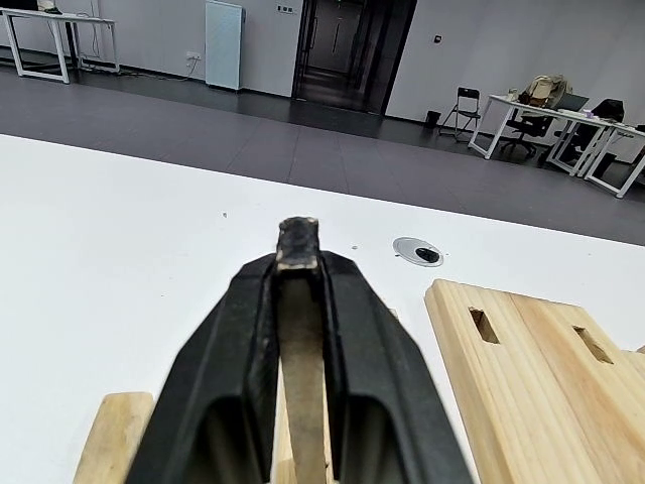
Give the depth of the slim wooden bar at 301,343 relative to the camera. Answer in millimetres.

Approximately 83 mm.

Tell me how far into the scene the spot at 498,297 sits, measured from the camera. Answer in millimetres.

It's 264 mm away.

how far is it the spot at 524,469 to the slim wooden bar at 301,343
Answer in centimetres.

Looks like 15.6 cm.

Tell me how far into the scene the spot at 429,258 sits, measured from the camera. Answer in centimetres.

About 36.7 cm.

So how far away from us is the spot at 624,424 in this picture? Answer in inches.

It's about 7.3 in away.

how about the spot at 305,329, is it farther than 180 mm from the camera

no

